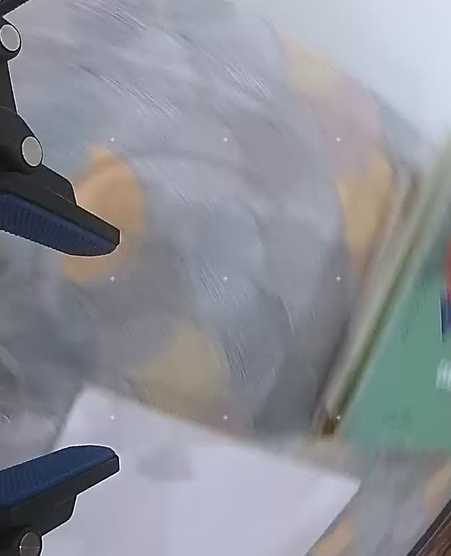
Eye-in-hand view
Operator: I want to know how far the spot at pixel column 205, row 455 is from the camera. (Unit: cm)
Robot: Around 23.5 cm.
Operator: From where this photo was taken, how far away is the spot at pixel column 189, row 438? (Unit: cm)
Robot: About 22.8 cm from the camera.
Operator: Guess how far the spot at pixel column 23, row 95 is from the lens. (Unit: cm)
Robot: The spot at pixel column 23, row 95 sits about 15.7 cm away.
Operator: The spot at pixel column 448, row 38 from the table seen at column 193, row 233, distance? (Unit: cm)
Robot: Just about 23.9 cm.
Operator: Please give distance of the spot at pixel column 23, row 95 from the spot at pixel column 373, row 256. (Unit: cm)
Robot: The distance is about 21.1 cm.
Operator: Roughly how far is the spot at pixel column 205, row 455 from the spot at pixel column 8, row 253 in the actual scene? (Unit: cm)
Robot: About 16.4 cm, straight-line.
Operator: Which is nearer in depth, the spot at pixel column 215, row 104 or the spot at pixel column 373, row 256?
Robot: The nearer one is the spot at pixel column 215, row 104.
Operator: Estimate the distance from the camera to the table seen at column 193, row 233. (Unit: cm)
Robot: 20.0 cm from the camera.
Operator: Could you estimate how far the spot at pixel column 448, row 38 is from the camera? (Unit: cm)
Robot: Its depth is about 22.9 cm.
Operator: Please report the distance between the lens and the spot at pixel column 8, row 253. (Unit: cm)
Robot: Roughly 17.1 cm.
